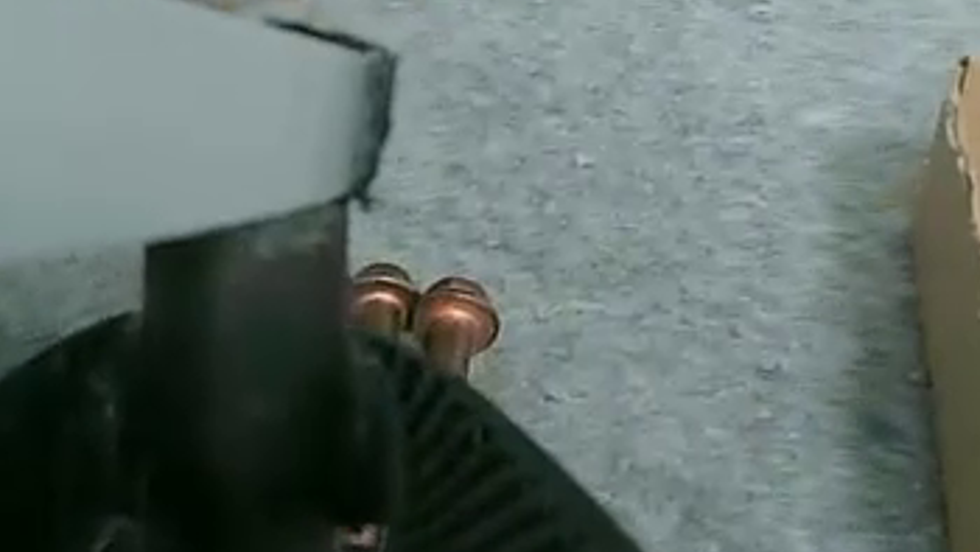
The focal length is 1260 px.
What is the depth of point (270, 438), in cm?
11.2
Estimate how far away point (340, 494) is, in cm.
11.7
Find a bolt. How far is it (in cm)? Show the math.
Position in the image: (457, 323)
Edge pixels: (424, 292), (483, 352)
Size in the image = √((483 − 424)² + (352 − 292)²) = 84 px
Physical size ≈ 1.9 cm
Depth = focal length × physical size / size in the image = 1260 × 1.9 / 84 = 28.5 cm
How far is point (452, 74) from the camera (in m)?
0.418
